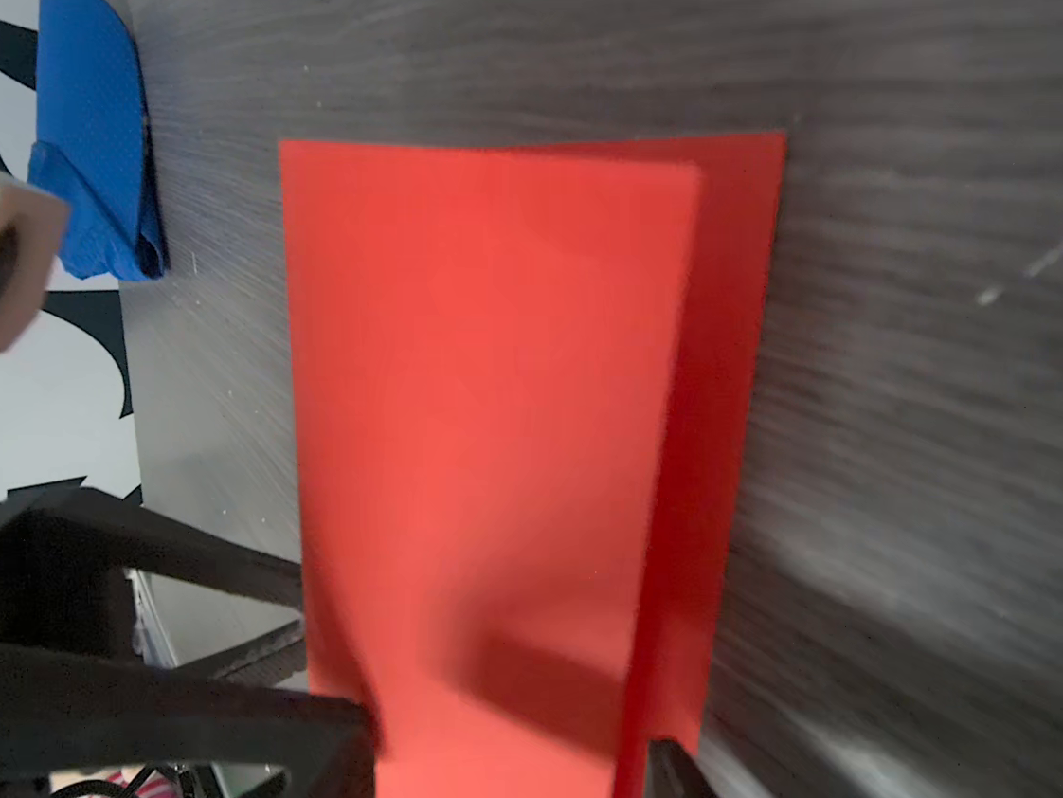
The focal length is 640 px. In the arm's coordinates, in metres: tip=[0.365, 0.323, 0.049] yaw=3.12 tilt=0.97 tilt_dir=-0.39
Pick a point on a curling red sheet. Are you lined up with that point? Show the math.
Curling red sheet: at (526, 298)
Spot straight below the gripper: (521, 759)
Gap right in the image ≈ 0.005 m
Gap up in the image ≈ 0.064 m
Image right, in the arm's axes = (cos(yaw), sin(yaw)) = (cos(3.12), sin(3.12)) = (-1.000, 0.022)
Image up, in the arm's axes = (-sin(yaw), cos(yaw)) = (-0.022, -1.000)
Move = gap right * image right + gap up * image up = 0.005 * (-1.000, 0.022) + 0.064 * (-0.022, -1.000) = (-0.006, -0.064) m
Goal = tip + move = (0.365, 0.323) + (-0.006, -0.064) = (0.359, 0.259) m
Distance to move = sqrt((-0.006)^2 + (-0.064)^2) = 0.064 m
Lined up (within 0.02 m)? 0.064 >= 0.02, so no
